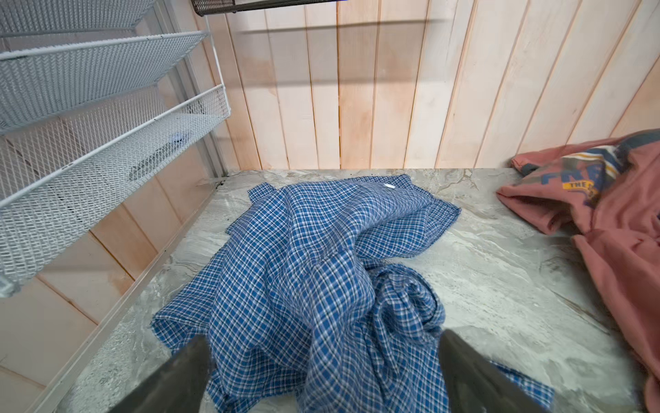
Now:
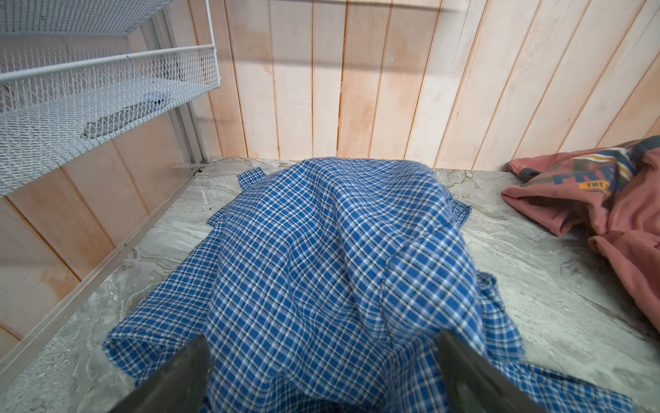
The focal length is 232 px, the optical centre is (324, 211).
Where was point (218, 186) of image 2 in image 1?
[235, 198]
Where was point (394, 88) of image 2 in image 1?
[388, 97]
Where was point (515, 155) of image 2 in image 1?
[519, 149]
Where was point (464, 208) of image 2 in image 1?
[454, 210]
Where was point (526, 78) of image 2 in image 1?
[523, 75]
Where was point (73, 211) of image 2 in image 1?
[126, 227]
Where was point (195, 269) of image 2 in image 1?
[211, 273]
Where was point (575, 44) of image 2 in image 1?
[573, 35]
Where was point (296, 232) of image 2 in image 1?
[272, 249]
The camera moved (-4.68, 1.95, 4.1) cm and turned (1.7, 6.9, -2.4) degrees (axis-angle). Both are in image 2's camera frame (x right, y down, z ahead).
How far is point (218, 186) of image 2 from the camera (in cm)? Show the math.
Same point in image 1: (235, 198)
Lens distortion: small
Corrected for the turn = (235, 198) rotated by (-1.7, -6.9, 2.4) degrees = (202, 200)
Parallax in x = 202 - 218 = -16 px
Pixels from centre = 202 - 324 = -122 px
Depth = (focal length · move right - pixels from centre · move ahead) / parallax = (232 · (-4.68) - (-122) · 4.1) / (-16) = (-1085.76 - (-500.2)) / (-16) = -585.56 / (-16) = 36.6 cm
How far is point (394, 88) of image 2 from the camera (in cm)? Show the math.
Same point in image 1: (388, 97)
Lens distortion: small, but non-square pixels can throw off triangulation
Depth by eye ≈ 39.5 cm
